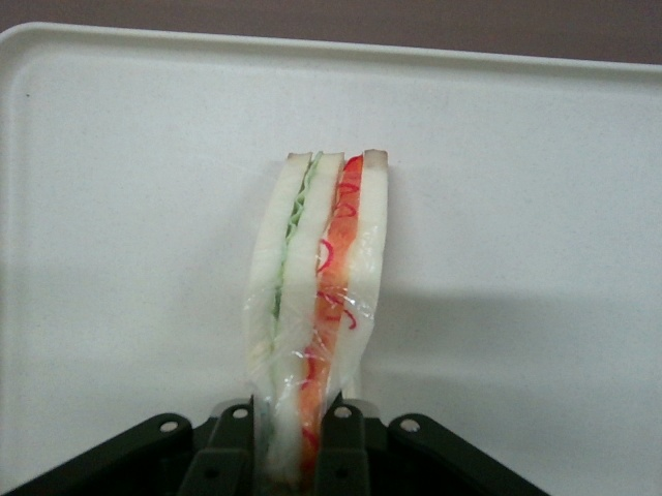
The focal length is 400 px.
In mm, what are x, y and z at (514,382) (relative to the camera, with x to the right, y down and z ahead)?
(94, 68, 209)

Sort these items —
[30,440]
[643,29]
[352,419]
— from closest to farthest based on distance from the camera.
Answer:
1. [352,419]
2. [643,29]
3. [30,440]

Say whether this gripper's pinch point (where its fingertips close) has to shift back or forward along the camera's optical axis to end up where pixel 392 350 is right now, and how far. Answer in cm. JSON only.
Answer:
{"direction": "forward", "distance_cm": 4.6}

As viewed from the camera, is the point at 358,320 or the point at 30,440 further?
the point at 30,440

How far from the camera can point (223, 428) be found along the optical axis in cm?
11.1

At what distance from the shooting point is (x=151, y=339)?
21.3 cm

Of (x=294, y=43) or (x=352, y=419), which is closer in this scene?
(x=352, y=419)

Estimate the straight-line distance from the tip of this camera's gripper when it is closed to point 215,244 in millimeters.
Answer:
88

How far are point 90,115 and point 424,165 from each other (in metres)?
0.174

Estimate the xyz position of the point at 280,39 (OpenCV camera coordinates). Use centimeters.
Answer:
(-2.6, -10.6, 19.8)

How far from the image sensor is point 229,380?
8.38 inches

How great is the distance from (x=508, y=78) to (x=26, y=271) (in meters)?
0.270

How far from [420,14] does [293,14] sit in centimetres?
6.4

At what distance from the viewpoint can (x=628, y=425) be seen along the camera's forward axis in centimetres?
20.9

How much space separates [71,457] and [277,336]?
175 mm

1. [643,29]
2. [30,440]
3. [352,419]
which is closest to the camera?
[352,419]

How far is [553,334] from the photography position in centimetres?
20.7

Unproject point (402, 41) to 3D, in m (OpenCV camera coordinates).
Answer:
(0.035, -0.107, 0.201)

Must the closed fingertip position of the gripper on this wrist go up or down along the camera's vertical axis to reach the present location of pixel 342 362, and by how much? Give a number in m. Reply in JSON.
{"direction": "up", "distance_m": 0.018}

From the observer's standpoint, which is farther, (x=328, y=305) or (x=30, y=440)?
(x=30, y=440)

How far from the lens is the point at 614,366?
207 millimetres

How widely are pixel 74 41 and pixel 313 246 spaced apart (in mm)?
174

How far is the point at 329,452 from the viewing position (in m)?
0.093

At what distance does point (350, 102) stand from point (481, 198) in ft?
0.271

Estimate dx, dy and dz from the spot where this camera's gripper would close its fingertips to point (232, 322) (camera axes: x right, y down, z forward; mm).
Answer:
(-41, -16, 47)

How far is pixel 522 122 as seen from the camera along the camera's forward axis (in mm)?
201

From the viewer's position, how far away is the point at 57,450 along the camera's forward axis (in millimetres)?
218
